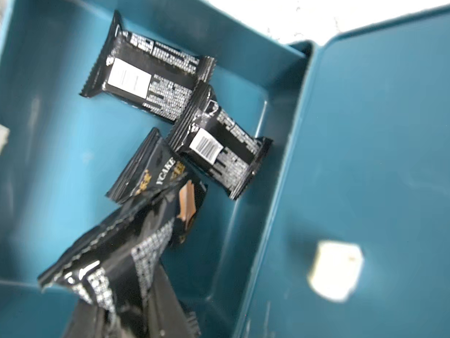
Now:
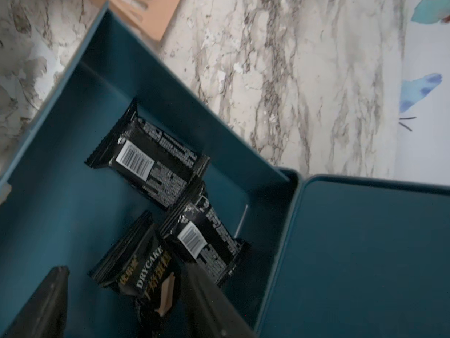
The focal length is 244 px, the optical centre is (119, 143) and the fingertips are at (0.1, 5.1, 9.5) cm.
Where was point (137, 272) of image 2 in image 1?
[151, 185]
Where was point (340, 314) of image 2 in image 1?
[360, 173]
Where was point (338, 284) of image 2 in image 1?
[359, 143]
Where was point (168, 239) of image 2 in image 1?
[180, 151]
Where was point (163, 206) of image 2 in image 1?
[170, 120]
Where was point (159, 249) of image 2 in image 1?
[171, 161]
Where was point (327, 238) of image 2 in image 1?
[346, 101]
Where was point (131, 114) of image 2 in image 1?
[114, 29]
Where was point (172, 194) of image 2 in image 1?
[177, 106]
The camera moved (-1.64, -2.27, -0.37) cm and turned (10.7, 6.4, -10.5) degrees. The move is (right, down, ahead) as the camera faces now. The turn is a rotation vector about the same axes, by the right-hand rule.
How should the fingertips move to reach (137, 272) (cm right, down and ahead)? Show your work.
Match in image 1: (151, 185)
Lens distortion: small, but non-square pixels can throw off triangulation
Depth by eye ≈ 15.6 cm
Right of the camera ≈ 1.1 cm
Down from the camera ≈ 7.7 cm
Offset = (right, down, depth) − fingertips = (1.1, 7.7, 15.6) − (0.1, 5.1, 9.5) = (1.0, 2.6, 6.1) cm
Between the fingers? no
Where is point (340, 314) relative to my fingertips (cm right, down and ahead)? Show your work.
Match in image 1: (360, 173)
Lens distortion: small, but non-square pixels can throw off triangulation
Depth by eye ≈ 10.5 cm
Right of the camera ≈ 9.5 cm
Down from the camera ≈ 6.9 cm
Offset = (right, down, depth) − fingertips = (9.5, 6.9, 10.5) − (0.1, 5.1, 9.5) = (9.4, 1.8, 1.0) cm
Between the fingers? no
